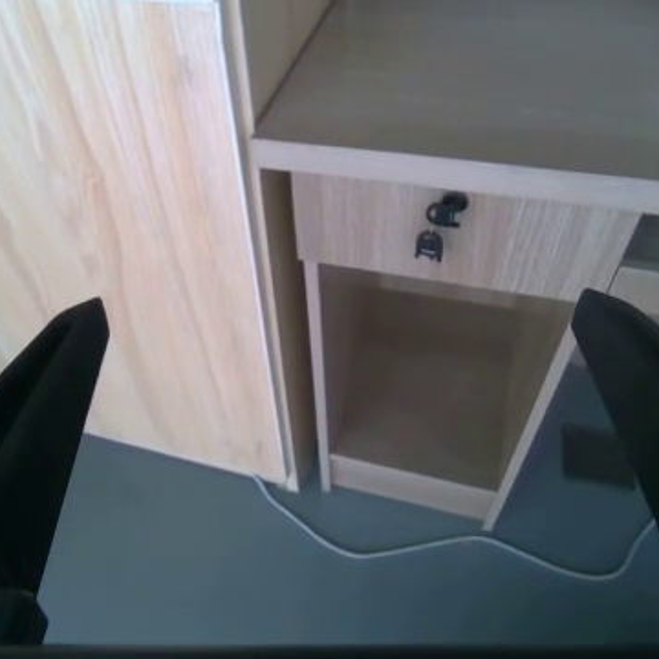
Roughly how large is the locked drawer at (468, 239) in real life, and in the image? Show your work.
Physical size ≈ 28.6 cm
Opposite edges: (298, 218), (619, 258)
Apparent size = √((619 − 298)² + (258 − 218)²) = 323 px
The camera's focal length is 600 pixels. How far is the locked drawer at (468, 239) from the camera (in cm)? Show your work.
Depth = focal length × physical size ÷ apparent size = 600 × 28.6 ÷ 323 = 53.1 cm
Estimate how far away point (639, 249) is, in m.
0.529
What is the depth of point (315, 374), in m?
0.772
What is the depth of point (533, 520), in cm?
98.2
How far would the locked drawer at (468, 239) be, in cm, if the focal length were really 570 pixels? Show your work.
Depth = focal length × physical size ÷ apparent size = 570 × 28.6 ÷ 323 = 50.5 cm
